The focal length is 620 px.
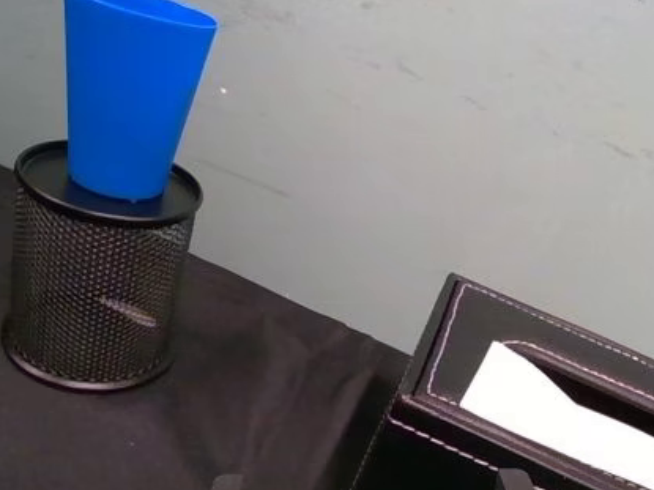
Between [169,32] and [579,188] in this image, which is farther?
[579,188]

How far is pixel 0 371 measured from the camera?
29.5 cm

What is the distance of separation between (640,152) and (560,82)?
0.106 m

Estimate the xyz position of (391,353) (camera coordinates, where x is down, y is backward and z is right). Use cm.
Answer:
(7.4, -41.9, 4.4)

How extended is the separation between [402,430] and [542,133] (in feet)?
1.642

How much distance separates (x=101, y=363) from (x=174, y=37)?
0.154 meters

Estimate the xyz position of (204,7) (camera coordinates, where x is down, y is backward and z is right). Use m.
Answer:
(-0.264, -0.706, -0.137)

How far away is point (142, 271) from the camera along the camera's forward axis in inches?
10.99

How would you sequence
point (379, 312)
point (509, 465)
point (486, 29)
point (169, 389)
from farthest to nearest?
point (379, 312)
point (486, 29)
point (169, 389)
point (509, 465)

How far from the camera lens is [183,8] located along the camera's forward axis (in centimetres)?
29.5

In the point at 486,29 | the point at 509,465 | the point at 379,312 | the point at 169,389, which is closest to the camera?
the point at 509,465

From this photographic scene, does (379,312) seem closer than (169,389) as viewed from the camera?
No

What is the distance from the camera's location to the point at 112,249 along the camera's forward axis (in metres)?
0.267

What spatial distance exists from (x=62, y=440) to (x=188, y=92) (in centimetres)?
16.3

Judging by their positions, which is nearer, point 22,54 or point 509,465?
point 509,465

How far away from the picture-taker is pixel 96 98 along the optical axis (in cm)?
25.9

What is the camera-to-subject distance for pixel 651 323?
2.199 feet

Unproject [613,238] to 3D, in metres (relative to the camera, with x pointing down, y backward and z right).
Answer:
(-0.006, -0.653, 0.302)

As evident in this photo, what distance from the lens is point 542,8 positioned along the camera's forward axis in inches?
23.91

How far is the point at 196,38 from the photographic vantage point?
25.5 centimetres

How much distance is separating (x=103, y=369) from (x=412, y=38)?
1.600 ft

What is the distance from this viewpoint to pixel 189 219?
0.955ft

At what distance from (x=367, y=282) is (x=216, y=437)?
0.471m
